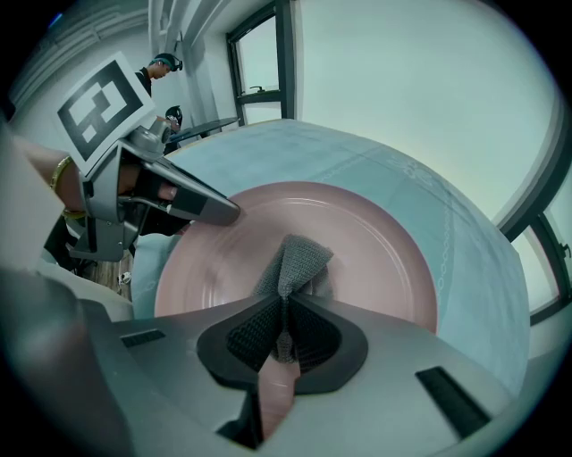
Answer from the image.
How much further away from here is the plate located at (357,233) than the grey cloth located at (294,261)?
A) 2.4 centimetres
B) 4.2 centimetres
B
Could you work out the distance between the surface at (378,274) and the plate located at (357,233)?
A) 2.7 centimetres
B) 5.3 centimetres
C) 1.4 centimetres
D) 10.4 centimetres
B
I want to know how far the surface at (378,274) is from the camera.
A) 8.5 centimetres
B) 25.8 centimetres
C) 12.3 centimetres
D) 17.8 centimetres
C
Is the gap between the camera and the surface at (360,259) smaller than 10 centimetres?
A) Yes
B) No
B
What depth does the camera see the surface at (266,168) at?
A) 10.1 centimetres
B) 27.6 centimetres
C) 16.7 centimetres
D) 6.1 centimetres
B
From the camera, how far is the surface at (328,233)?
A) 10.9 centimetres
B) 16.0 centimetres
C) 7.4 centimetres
B
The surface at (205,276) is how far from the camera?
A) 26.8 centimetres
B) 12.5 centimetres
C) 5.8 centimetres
B
